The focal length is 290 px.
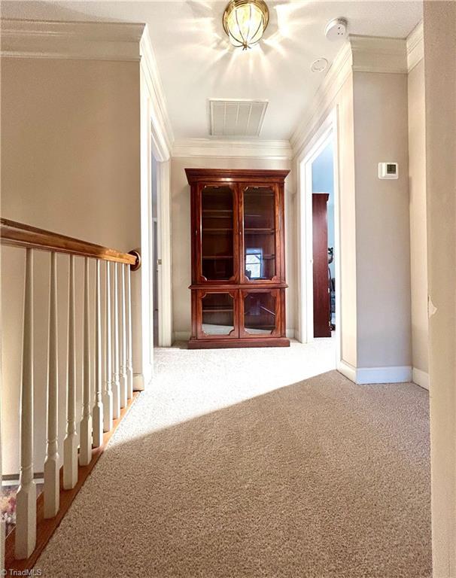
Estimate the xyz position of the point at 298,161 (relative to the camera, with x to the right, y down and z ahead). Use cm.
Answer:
(77, -140, 323)

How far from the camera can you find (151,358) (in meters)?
2.17

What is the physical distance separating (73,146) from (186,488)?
1.97 metres

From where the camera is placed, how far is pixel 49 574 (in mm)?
673

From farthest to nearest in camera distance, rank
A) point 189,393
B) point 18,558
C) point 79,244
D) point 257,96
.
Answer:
point 257,96, point 189,393, point 79,244, point 18,558

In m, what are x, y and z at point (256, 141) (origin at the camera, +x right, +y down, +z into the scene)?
(0.33, -1.69, 3.38)

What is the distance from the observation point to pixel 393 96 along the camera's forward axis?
191 cm

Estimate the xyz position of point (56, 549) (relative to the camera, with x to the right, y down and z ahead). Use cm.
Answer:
(-42, 65, 73)

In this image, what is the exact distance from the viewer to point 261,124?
3004 mm

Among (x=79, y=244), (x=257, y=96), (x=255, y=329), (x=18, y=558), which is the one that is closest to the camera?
(x=18, y=558)

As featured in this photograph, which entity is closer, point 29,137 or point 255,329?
point 29,137

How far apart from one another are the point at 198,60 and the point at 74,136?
1.01 m

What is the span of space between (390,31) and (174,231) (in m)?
2.45

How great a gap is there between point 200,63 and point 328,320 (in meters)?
2.80

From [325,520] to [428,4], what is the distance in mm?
1149

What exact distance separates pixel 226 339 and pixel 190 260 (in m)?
1.02

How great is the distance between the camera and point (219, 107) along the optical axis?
104 inches

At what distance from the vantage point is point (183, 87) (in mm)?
2367

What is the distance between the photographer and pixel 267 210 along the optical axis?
3.17 meters

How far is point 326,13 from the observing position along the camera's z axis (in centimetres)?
169

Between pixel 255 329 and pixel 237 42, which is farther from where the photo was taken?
pixel 255 329

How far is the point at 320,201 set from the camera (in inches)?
141

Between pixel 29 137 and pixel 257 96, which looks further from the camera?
pixel 257 96
